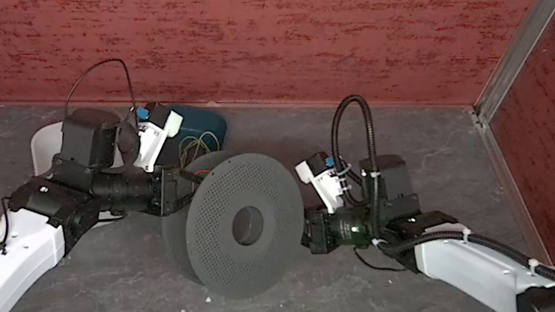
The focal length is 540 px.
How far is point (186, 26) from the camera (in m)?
1.100
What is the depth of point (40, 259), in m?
0.551
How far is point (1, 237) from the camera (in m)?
0.538
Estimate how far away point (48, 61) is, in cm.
118.0
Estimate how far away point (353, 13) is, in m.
1.064
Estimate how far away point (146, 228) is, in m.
1.036
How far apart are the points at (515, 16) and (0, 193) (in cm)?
109.0
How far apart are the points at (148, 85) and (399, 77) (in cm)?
56.0
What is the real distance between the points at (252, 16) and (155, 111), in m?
0.450
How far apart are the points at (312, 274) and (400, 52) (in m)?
0.519
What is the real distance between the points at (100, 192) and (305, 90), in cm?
70.4
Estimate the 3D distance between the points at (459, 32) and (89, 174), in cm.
86.1
